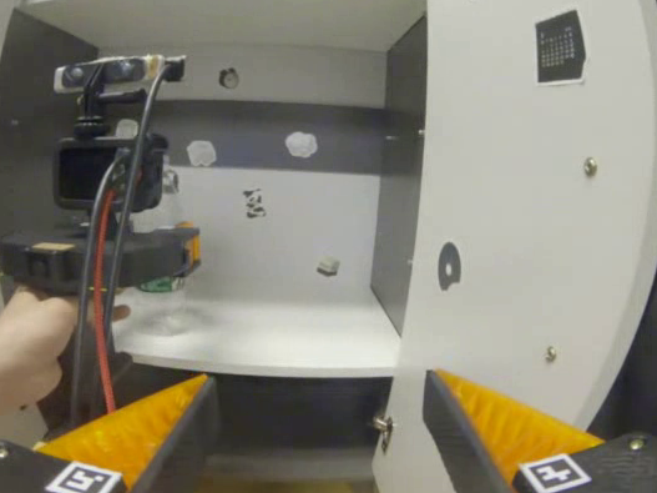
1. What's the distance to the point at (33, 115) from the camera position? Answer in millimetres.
395 millimetres
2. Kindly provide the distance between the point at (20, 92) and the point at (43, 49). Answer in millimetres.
87 millimetres
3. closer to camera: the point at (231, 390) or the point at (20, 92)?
the point at (20, 92)
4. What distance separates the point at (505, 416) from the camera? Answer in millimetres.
108 millimetres
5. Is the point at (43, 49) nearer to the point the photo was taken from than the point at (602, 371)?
no
